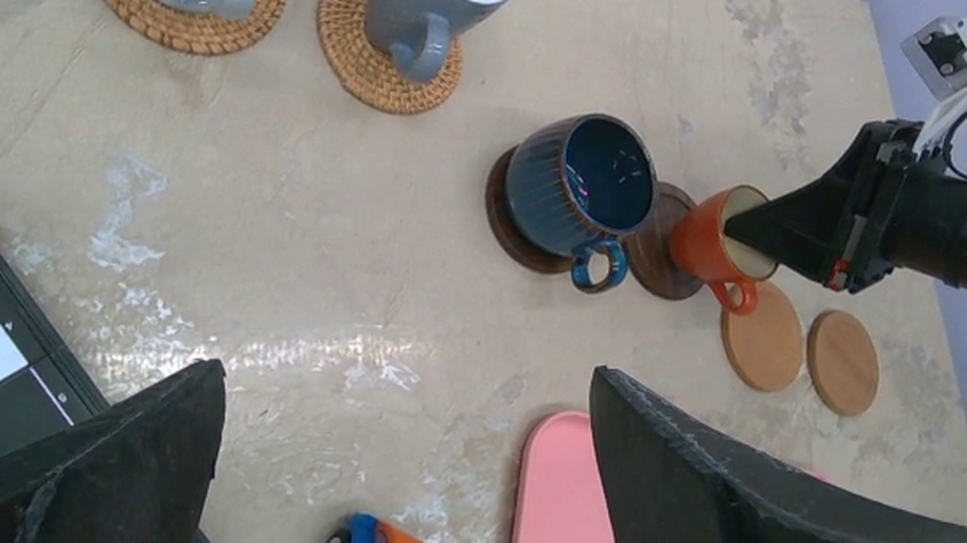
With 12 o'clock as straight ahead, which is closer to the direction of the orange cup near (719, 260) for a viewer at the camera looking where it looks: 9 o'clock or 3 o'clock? 3 o'clock
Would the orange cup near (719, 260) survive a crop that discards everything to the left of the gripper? yes
